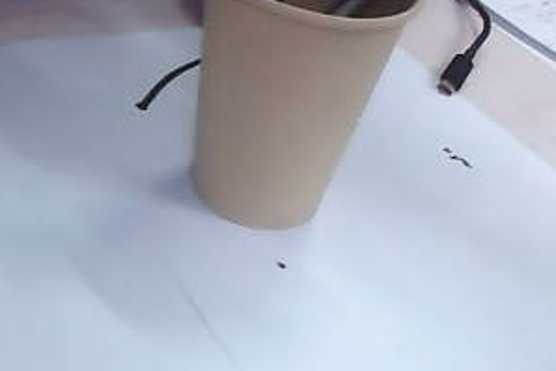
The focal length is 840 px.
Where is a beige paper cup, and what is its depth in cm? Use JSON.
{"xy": [291, 69], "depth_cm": 26.8}
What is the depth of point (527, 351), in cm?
30.0
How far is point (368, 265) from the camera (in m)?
0.32
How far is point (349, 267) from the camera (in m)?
0.32
